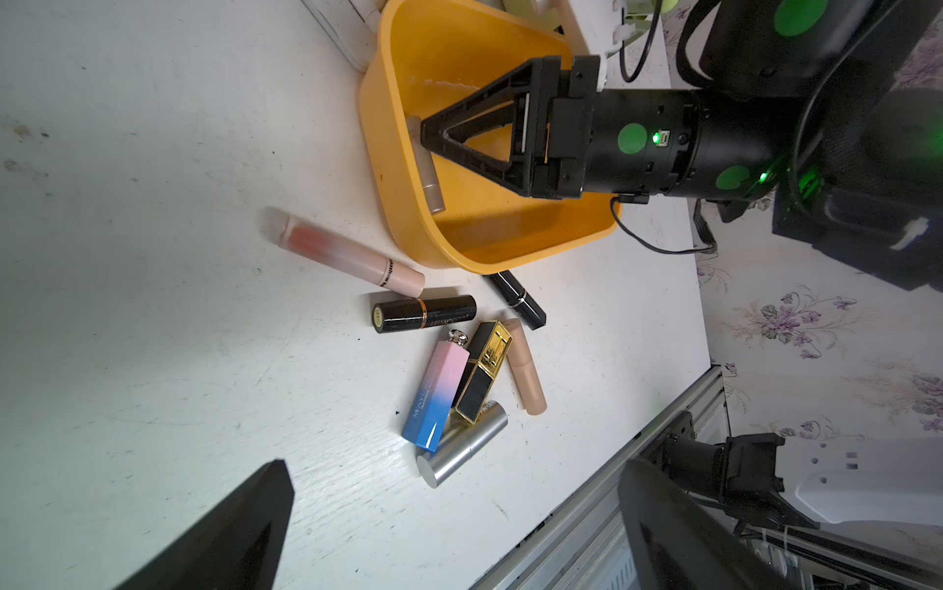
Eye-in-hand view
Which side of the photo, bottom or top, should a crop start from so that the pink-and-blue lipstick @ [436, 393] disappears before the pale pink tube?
Bottom.
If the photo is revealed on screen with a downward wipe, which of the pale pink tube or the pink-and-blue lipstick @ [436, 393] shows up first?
The pale pink tube.
